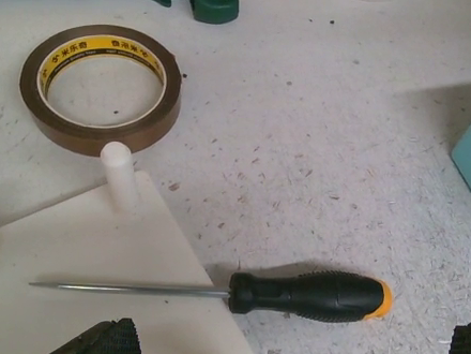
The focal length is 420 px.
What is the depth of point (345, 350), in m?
0.251
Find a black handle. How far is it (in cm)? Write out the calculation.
Position in the image: (321, 296)
Edges: (230, 297), (390, 297)
Size in pixels = 390 − 230 = 160 px
Actual size ≈ 9.4 cm
Distance = focal length × actual size ÷ size in pixels = 420 × 9.4 ÷ 160 = 24.7 cm
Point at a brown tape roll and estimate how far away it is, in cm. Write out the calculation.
Position in the image: (71, 45)
Edges: (24, 99), (181, 79)
Size in pixels = √((181 − 24)² + (99 − 79)²) = 158 px
Actual size ≈ 9.7 cm
Distance = focal length × actual size ÷ size in pixels = 420 × 9.7 ÷ 158 = 25.8 cm
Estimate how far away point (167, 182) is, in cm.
27.3
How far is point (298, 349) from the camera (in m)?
0.244
